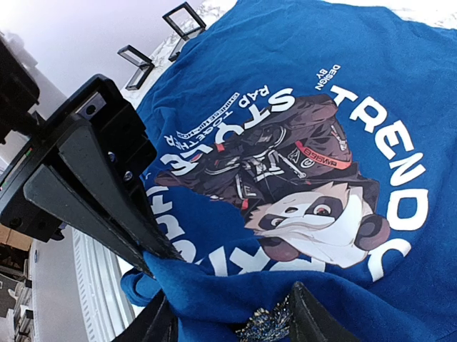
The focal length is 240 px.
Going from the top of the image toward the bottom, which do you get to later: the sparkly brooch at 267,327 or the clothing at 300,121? The sparkly brooch
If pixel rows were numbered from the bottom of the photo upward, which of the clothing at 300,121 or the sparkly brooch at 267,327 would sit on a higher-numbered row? The clothing
